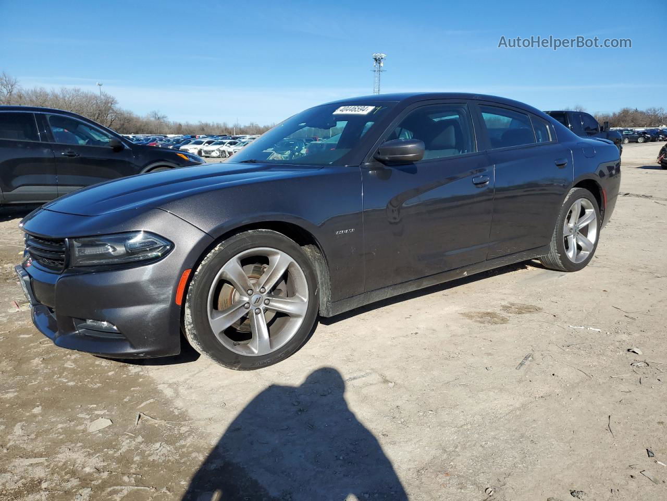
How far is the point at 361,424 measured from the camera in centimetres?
238

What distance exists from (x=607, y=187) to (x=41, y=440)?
5053mm

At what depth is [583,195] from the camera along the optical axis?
186 inches

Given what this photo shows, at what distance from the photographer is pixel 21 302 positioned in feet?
13.5

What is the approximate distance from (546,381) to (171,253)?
2.11m

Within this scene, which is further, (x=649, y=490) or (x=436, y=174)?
(x=436, y=174)

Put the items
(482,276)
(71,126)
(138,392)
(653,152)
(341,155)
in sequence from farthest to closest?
(653,152)
(71,126)
(482,276)
(341,155)
(138,392)

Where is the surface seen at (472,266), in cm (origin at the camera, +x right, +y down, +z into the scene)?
(108, 12, 392)

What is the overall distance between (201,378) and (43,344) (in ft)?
4.05

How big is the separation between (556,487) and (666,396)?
3.56ft

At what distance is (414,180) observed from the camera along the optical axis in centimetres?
342

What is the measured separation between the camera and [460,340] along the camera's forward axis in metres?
3.35

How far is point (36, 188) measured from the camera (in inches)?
284

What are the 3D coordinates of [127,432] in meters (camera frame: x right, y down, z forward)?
(-0.95, 0.84, 2.34)

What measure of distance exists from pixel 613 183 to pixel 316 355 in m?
3.76

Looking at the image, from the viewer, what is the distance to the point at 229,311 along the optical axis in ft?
9.20

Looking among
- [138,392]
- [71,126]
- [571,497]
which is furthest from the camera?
[71,126]

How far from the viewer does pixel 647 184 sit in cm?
1288

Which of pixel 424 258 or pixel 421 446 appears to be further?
pixel 424 258

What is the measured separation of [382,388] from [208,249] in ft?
3.89

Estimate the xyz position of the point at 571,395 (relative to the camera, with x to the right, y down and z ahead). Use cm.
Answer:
(122, 75, 261)

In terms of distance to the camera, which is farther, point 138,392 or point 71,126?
point 71,126

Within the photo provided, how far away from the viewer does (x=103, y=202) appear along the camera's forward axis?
2.84m
